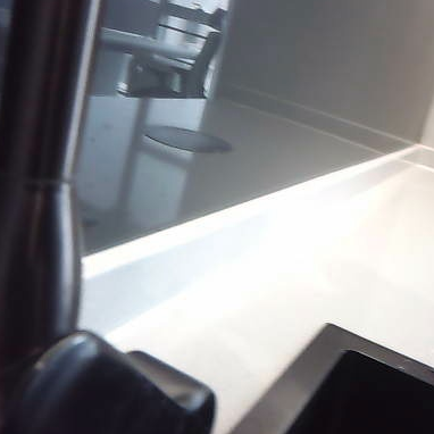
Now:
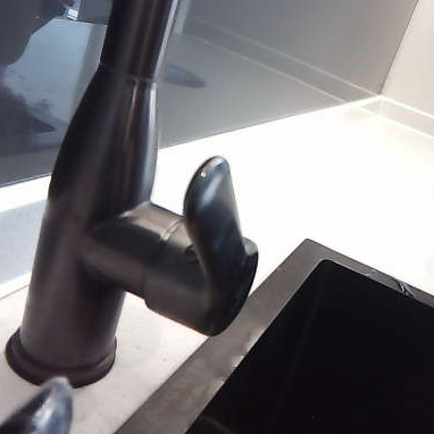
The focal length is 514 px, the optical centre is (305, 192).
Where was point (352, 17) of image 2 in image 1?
[377, 69]
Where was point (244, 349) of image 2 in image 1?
out of view
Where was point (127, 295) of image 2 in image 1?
hidden
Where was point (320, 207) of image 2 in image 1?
[348, 279]
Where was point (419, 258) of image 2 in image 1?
out of view
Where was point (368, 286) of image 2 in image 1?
[401, 381]
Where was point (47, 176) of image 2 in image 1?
out of view
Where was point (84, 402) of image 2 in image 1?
out of view
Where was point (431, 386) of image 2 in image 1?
out of view
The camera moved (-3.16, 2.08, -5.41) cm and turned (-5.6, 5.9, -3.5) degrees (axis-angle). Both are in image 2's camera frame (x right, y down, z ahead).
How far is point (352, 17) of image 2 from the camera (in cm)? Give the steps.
Same point in image 1: (377, 69)
Lens distortion: small
With the camera's turn undone = (377, 69) rotated by (5.6, -5.9, 3.5) degrees = (334, 19)
Disparity in x = 334 - 352 = -18 px
Pixels from centre = 334 - 305 = 29 px
Depth = (focal length × move right - pixels from centre × move ahead) / disparity = (514 × (-3.16) - 29 × (-5.41)) / (-18) = (-1624.24 - (-156.89)) / (-18) = -1467.35 / (-18) = 81.5 cm
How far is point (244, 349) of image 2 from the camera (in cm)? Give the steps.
Same point in image 1: out of view, so can't triangulate
Estimated depth ≈ 29.7 cm
